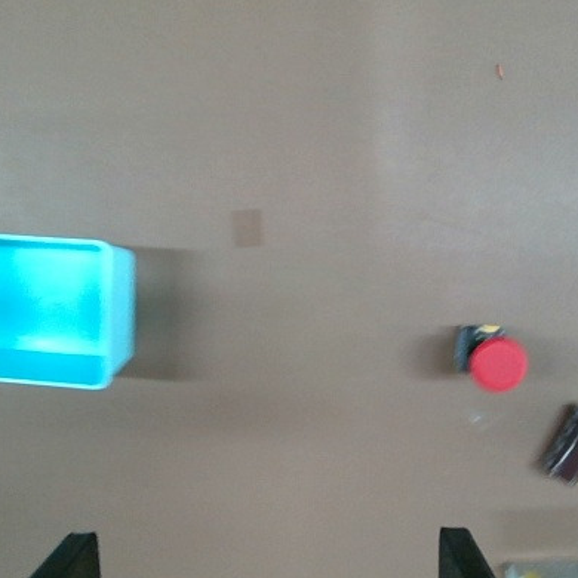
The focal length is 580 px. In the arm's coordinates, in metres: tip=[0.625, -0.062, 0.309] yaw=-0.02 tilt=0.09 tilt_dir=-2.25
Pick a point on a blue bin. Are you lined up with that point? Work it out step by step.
Blue bin: pixel (5, 309)
Spot straight below the gripper: (316, 342)
Error right in the picture ~ -0.263 m
Error up in the picture ~ 0.031 m
Picture right, in the arm's axes = (cos(yaw), sin(yaw)) = (cos(-0.02), sin(-0.02)) = (1.000, -0.020)
Picture up, in the arm's axes = (-sin(yaw), cos(yaw)) = (0.020, 1.000)
Move = error right * picture right + error up * picture up = -0.263 * (1.000, -0.020) + 0.031 * (0.020, 1.000) = (-0.262, 0.036) m
Target = tip + move = (0.625, -0.062) + (-0.262, 0.036) = (0.363, -0.026) m
Distance to move = sqrt((-0.262)**2 + 0.036**2) = 0.264 m
Lined up (within 0.02 m)? 0.264 >= 0.02, so no
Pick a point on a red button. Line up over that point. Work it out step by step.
Red button: pixel (500, 360)
Spot straight below the gripper: (316, 342)
Error right in the picture ~ 0.130 m
Error up in the picture ~ -0.001 m
Picture right, in the arm's axes = (cos(yaw), sin(yaw)) = (cos(-0.02), sin(-0.02)) = (1.000, -0.020)
Picture up, in the arm's axes = (-sin(yaw), cos(yaw)) = (0.020, 1.000)
Move = error right * picture right + error up * picture up = 0.130 * (1.000, -0.020) + (-0.001) * (0.020, 1.000) = (0.130, -0.004) m
Target = tip + move = (0.625, -0.062) + (0.130, -0.004) = (0.755, -0.066) m
Distance to move = sqrt(0.130**2 + (-0.004)**2) = 0.130 m
Lined up before moving (within 0.02 m)? 0.130 >= 0.02, so no
